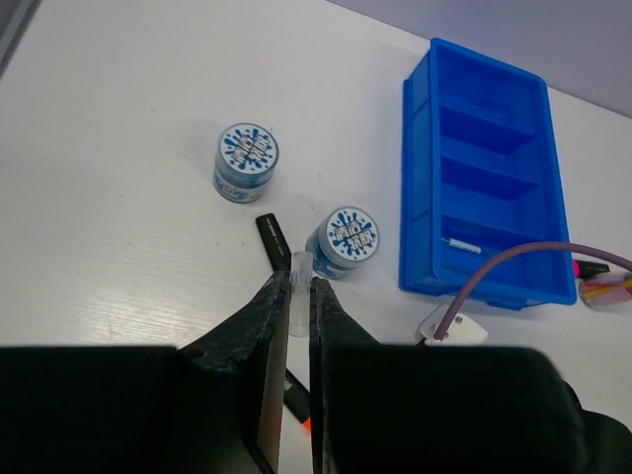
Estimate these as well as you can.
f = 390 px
The spot at pixel [522, 213] lies at roughly 55.3 centimeters from the camera.
The spot at pixel [277, 309] lies at roughly 10.5 centimeters from the camera.
The spot at pixel [543, 60] lies at roughly 67.0 centimeters from the camera.
The spot at pixel [505, 367] lies at roughly 3.3 centimeters from the camera.
